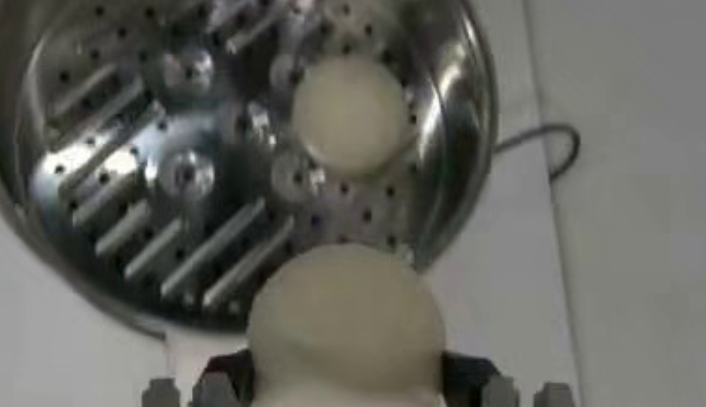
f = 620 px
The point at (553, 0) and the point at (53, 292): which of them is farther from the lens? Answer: point at (553, 0)
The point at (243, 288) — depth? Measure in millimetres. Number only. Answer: 378
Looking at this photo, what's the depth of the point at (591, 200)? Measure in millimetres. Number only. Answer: 615
